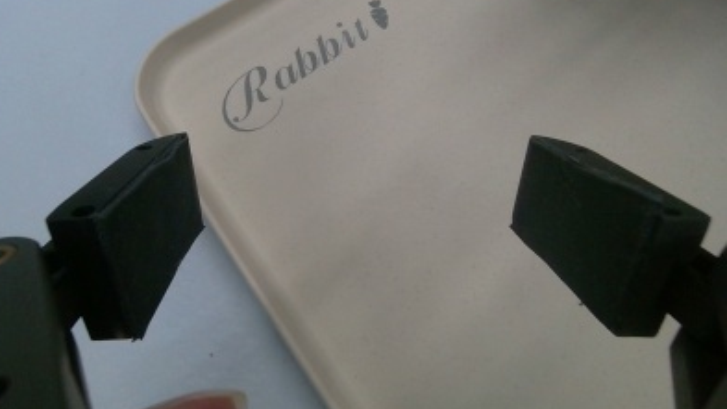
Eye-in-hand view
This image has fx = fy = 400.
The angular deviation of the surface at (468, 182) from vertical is 89°.
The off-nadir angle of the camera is 20°.
